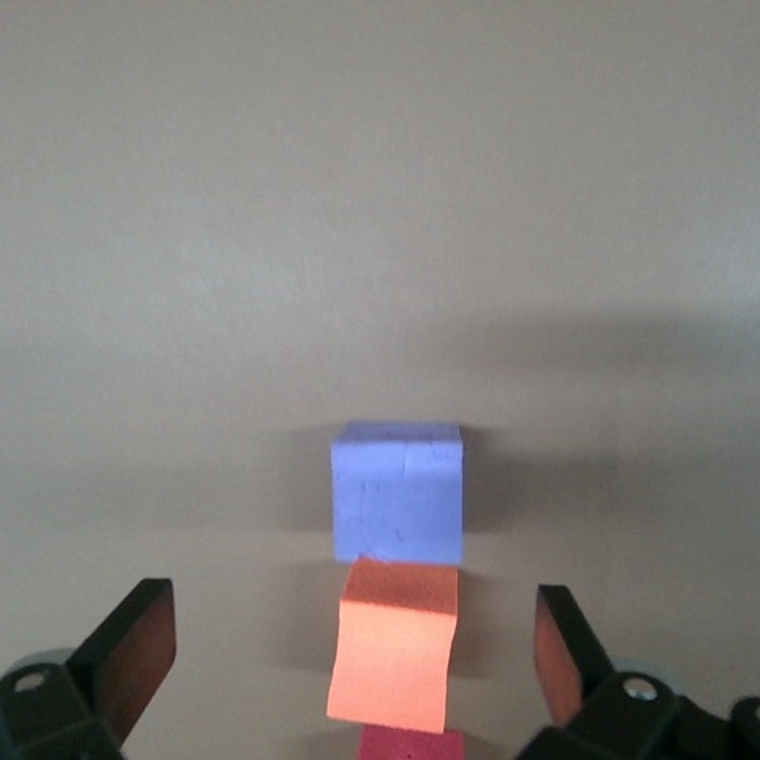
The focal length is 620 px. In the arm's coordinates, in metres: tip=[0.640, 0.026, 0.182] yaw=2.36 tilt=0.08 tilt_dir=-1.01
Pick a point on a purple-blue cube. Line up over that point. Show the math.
Purple-blue cube: pixel (398, 471)
Spot straight below the gripper: (394, 499)
Offset right in the image: about 0.001 m
Offset up in the image: about 0.014 m
Image right, in the arm's axes = (cos(yaw), sin(yaw)) = (cos(2.36), sin(2.36)) = (-0.710, 0.704)
Image up, in the arm's axes = (-sin(yaw), cos(yaw)) = (-0.704, -0.710)
Move = offset right * image right + offset up * image up = 0.001 * (-0.710, 0.704) + 0.014 * (-0.704, -0.710) = (-0.011, -0.009) m
Target = tip + move = (0.640, 0.026) + (-0.011, -0.009) = (0.629, 0.017) m
Length of the move = sqrt((-0.011)^2 + (-0.009)^2) = 0.014 m
Lined up to begin with (within 0.02 m)? 0.014 < 0.02, so yes
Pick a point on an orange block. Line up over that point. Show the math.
Orange block: pixel (398, 605)
Spot straight below the gripper: (394, 499)
Offset right in the image: about 0.001 m
Offset up in the image: about -0.053 m
Image right, in the arm's axes = (cos(yaw), sin(yaw)) = (cos(2.36), sin(2.36)) = (-0.710, 0.704)
Image up, in the arm's axes = (-sin(yaw), cos(yaw)) = (-0.704, -0.710)
Move = offset right * image right + offset up * image up = 0.001 * (-0.710, 0.704) + (-0.053) * (-0.704, -0.710) = (0.037, 0.038) m
Target = tip + move = (0.640, 0.026) + (0.037, 0.038) = (0.677, 0.064) m
Length of the move = sqrt(0.037^2 + 0.038^2) = 0.053 m
Lined up to begin with (within 0.02 m)? 0.053 >= 0.02, so no
